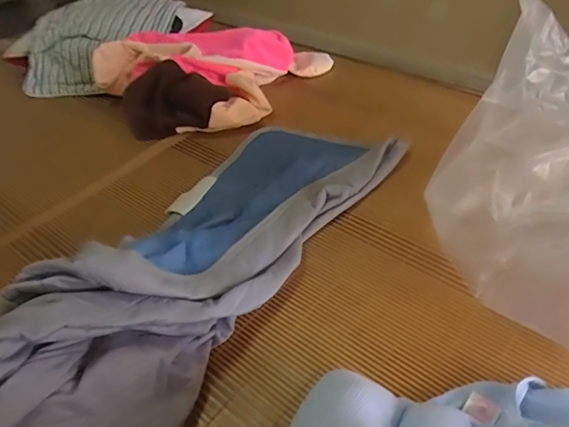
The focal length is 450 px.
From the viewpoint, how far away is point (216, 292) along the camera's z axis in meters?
0.587

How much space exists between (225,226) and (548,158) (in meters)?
0.462

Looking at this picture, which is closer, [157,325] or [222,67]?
[157,325]

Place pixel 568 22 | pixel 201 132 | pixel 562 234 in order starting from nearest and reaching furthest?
pixel 562 234
pixel 201 132
pixel 568 22

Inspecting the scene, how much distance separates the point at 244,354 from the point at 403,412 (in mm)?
213

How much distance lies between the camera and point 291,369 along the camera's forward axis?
555 mm

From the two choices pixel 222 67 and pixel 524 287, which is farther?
pixel 222 67

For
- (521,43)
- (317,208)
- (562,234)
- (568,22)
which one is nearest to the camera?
(562,234)

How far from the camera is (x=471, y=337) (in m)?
0.542

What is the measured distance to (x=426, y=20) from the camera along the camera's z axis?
181.6 centimetres

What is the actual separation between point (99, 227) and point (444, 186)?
664mm

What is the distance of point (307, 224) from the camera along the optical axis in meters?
0.698

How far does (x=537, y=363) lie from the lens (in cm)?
50.4

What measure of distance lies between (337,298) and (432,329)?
0.133m

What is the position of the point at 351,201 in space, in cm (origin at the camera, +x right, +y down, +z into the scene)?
(11.3, -1.9, 73.4)

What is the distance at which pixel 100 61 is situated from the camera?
1.146 m

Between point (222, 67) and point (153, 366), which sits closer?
point (153, 366)

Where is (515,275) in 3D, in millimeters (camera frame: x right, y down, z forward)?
(289, 78, 529)

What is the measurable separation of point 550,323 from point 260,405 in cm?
35.3

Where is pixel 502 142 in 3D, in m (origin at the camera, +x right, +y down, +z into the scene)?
(0.248, -0.080, 0.489)

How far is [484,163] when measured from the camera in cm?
50.2

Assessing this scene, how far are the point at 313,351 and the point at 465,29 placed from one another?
167.5 cm

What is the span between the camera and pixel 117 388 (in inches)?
18.28
